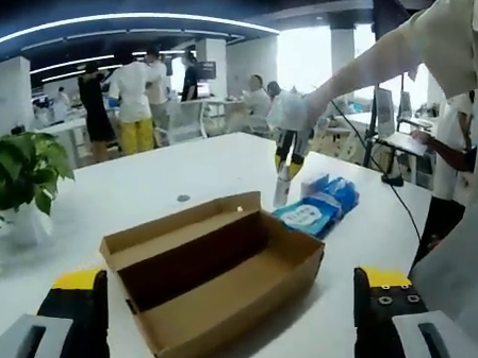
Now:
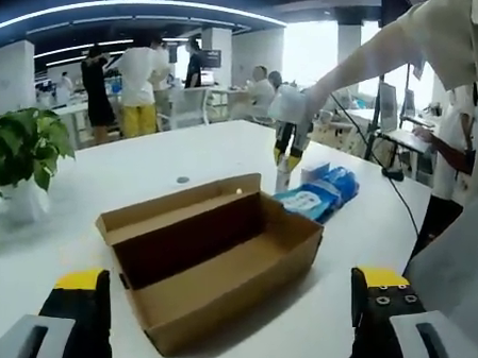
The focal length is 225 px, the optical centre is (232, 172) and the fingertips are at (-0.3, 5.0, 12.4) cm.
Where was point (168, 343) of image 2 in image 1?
out of view
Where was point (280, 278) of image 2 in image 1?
[284, 296]
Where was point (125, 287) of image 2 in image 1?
[132, 312]
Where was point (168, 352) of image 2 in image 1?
out of view
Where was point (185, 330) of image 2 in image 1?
[194, 350]
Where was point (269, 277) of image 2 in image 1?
[273, 296]
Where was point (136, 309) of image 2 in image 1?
[144, 333]
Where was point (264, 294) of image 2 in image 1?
[269, 313]
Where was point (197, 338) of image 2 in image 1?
[205, 357]
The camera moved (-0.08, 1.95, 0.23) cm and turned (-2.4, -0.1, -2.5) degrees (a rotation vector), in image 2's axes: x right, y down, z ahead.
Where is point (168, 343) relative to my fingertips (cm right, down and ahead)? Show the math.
Same point in image 1: out of view, so can't triangulate
Depth ≈ 19.9 cm
Right of the camera ≈ -7.5 cm
Down from the camera ≈ 20.1 cm
Offset = (right, down, depth) − fingertips = (-7.5, 20.1, 19.9) − (-0.3, 5.0, 12.4) = (-7.2, 15.1, 7.5) cm
Is that point where the fingertips would close? no
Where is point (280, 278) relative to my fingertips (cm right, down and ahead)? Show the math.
Same point in image 1: (284, 296)
Lens distortion: too large to triangulate
Depth ≈ 29.7 cm
Right of the camera ≈ 7.0 cm
Down from the camera ≈ 15.5 cm
Offset = (right, down, depth) − fingertips = (7.0, 15.5, 29.7) − (-0.3, 5.0, 12.4) = (7.3, 10.5, 17.3) cm
Is that point where the fingertips would close? no
